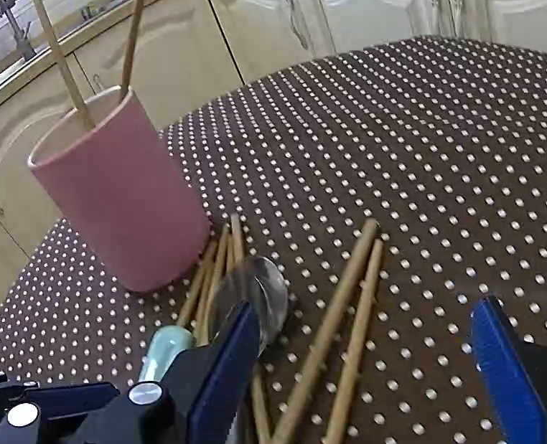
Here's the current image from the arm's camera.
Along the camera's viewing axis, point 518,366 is 81mm out.
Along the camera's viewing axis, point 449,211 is 232mm out.
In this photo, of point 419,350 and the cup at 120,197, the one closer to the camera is point 419,350.
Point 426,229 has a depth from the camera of 230mm.
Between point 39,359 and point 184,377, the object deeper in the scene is point 39,359.
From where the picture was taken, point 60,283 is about 337mm away.
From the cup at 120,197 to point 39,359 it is 145mm.
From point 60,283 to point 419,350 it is 287mm.
